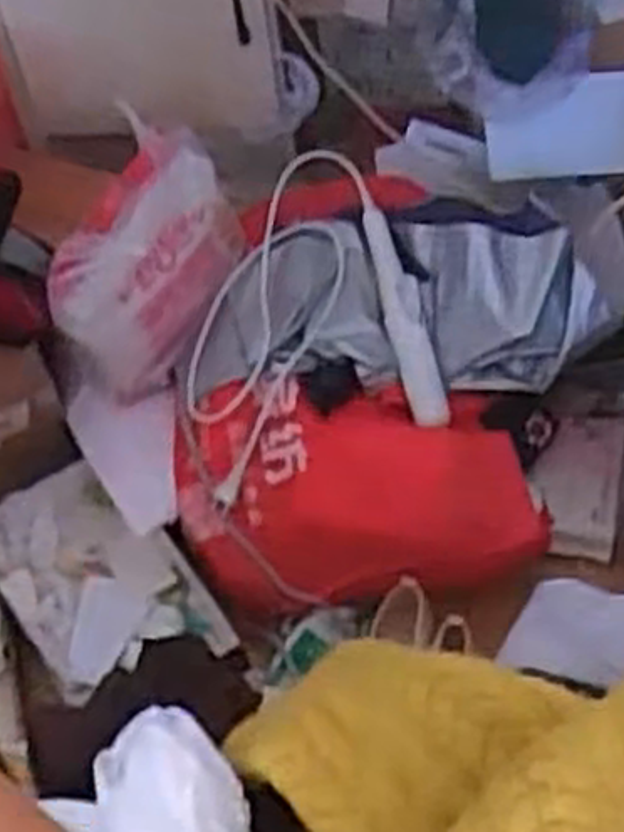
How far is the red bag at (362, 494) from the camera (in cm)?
127.5
